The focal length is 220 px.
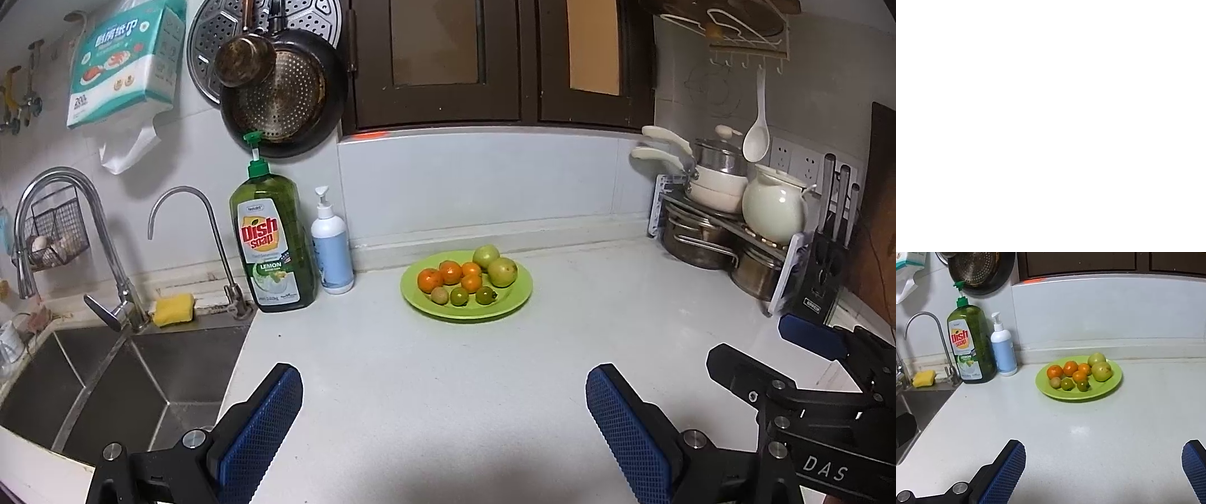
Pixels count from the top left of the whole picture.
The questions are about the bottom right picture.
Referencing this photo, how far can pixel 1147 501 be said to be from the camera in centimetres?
25.6

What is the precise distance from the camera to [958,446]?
0.422m

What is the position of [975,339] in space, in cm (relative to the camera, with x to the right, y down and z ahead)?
(-21.3, -10.3, 58.7)

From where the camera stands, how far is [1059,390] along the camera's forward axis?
1.767 ft

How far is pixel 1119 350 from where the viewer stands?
2.102 feet

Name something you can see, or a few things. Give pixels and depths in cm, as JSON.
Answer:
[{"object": "yellow sponge", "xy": [924, 378], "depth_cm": 73.1}, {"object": "big green dish soap bottle", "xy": [970, 346], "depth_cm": 59.0}, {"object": "green plate", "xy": [1101, 391], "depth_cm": 48.9}, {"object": "white pump bottle", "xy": [1004, 351], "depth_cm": 62.2}]

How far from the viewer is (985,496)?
7.8cm

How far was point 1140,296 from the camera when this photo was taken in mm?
563

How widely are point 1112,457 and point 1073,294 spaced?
0.451 m

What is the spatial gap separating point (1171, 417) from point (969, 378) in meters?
0.552

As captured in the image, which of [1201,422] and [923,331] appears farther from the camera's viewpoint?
[923,331]

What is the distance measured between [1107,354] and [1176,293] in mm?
278

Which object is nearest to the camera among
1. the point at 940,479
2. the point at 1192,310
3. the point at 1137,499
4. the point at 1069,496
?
the point at 1137,499

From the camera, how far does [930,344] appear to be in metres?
0.768

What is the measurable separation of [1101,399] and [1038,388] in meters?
0.154

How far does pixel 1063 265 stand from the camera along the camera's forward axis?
24.59 inches

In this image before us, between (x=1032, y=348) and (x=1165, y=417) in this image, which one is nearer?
(x=1165, y=417)

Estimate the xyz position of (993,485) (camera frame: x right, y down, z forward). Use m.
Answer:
(-0.026, 0.044, 0.085)
